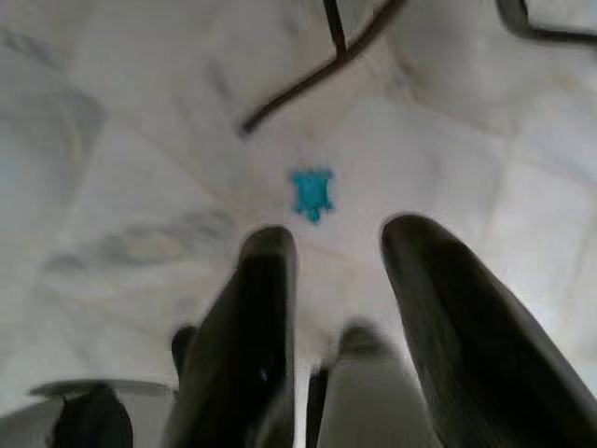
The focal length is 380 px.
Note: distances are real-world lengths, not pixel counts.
**Question:** Could you work out the distance between the spot at pixel [463, 181] and the spot at pixel [548, 231]?
**Answer:** 15.3 centimetres

**Question:** Locate a small blue toy with one point. Answer n/a if you can't see it.
**Answer:** [312, 192]

**Question:** Report the depth value at the spot at pixel [411, 161].
**Answer:** 63.1 centimetres

